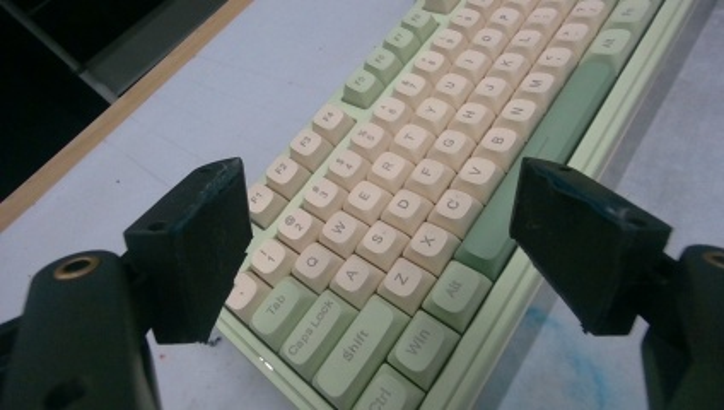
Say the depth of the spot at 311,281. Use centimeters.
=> about 15.6 centimeters
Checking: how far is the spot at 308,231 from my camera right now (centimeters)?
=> about 16.8 centimeters
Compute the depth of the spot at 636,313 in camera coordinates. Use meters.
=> about 0.075 meters
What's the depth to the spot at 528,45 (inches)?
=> about 7.4 inches
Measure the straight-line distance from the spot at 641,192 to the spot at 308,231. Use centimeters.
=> about 14.8 centimeters
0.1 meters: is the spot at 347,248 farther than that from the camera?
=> yes
